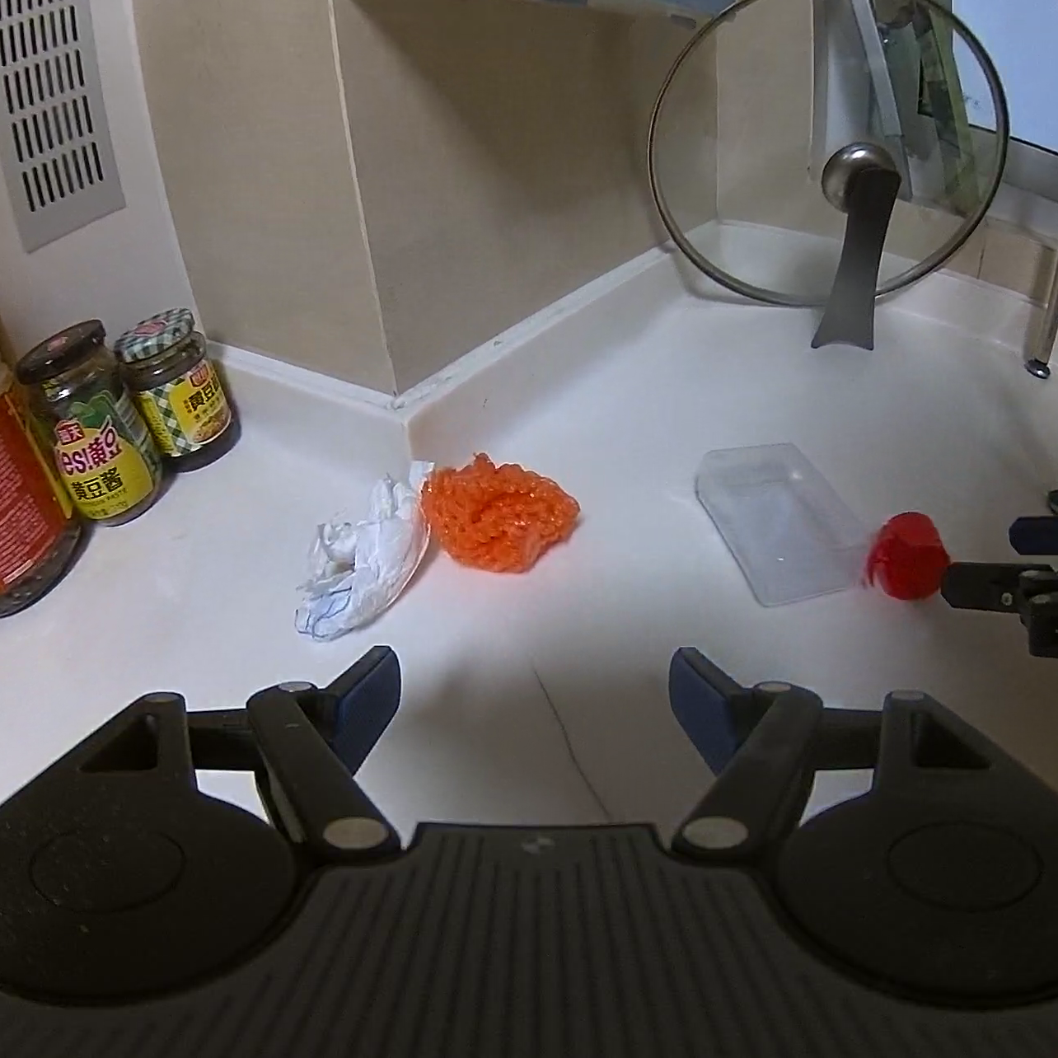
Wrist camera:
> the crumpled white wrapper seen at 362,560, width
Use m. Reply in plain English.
0.046 m or so.
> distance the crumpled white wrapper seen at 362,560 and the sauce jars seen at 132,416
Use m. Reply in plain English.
About 0.210 m, straight-line.
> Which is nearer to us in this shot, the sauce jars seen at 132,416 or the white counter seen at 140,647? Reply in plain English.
It's the white counter.
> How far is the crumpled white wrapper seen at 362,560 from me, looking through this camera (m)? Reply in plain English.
It's 0.258 m away.
